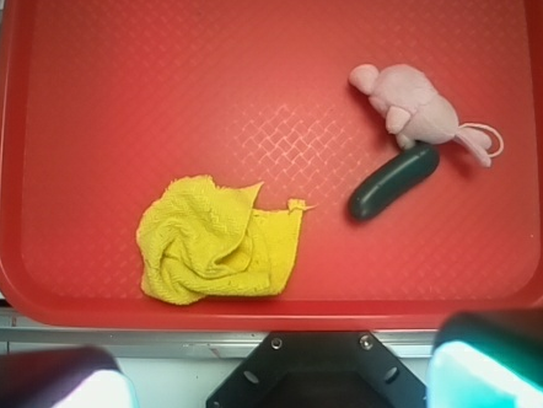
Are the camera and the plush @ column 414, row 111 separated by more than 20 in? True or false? false
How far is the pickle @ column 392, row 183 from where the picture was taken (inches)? about 10.4 in
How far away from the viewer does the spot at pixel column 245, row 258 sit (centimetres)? about 26.0 cm
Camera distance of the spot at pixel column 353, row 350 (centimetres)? about 25.5 cm
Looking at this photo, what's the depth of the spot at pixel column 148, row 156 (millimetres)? about 290 mm
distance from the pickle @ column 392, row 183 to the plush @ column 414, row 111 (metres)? about 0.048 m
